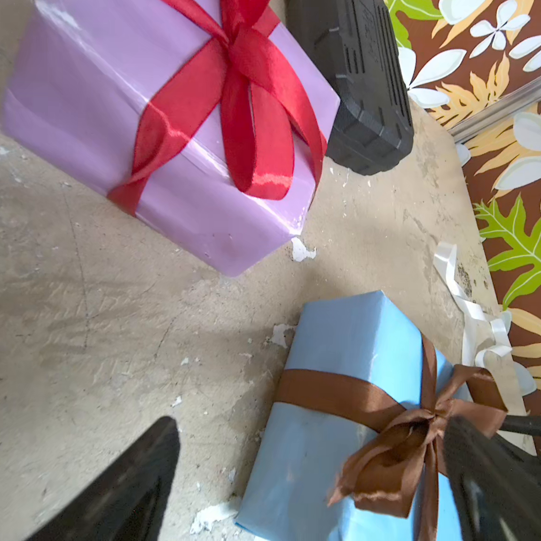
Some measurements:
How far left or right should I steer the arm to line up with the black case located at <339, 20>? Use m.
right by 0.021
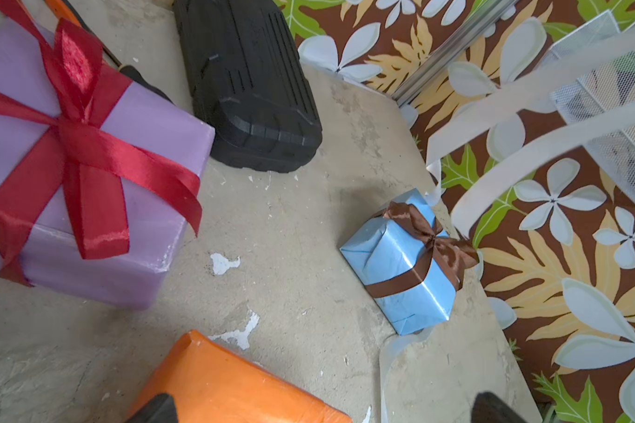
How far left or right should I steer the arm to line up with the black case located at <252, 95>? Use m.
left by 0.081
